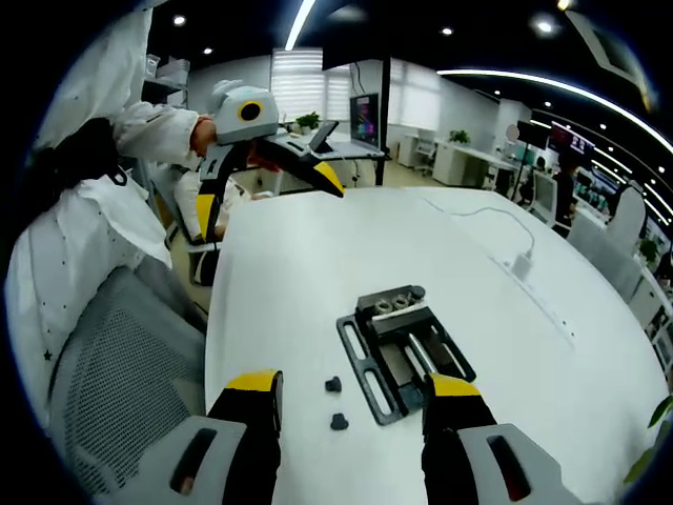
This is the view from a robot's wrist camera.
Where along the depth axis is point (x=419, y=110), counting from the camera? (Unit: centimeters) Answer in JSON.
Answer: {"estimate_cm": 385.8}
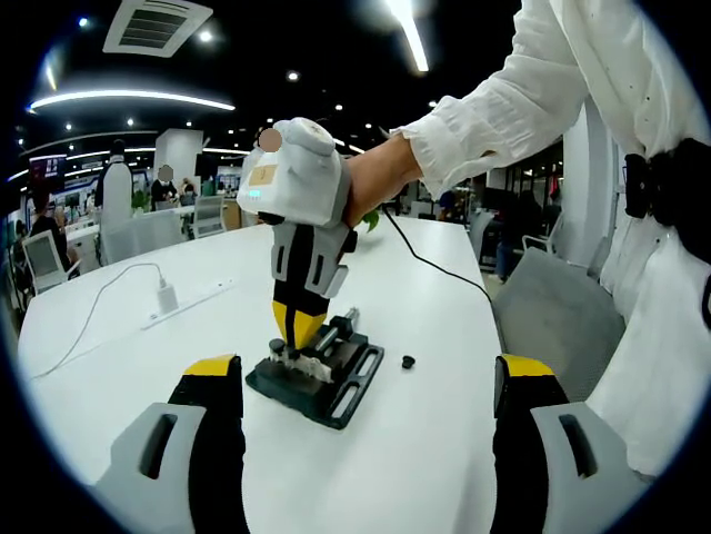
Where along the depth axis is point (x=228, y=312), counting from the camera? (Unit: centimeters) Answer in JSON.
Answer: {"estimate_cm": 38.8}
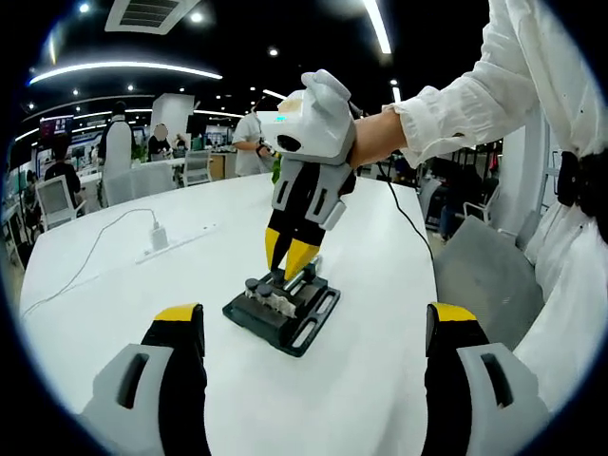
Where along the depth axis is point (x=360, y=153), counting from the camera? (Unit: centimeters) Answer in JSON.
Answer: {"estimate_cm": 19.4}
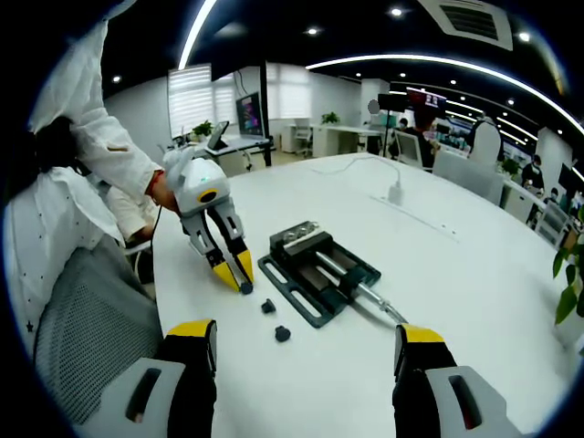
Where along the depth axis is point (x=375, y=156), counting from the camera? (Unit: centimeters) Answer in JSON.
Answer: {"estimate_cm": 105.7}
